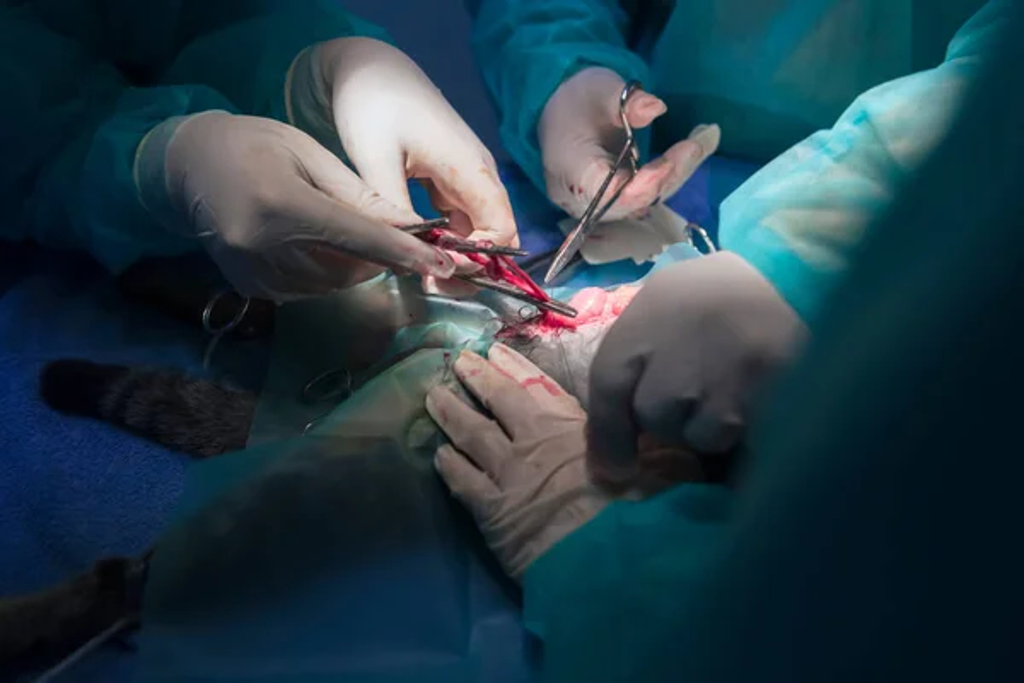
(1) Give your best guess for how wide the white latex glove at (275,207) is.
Solution: 91 millimetres.
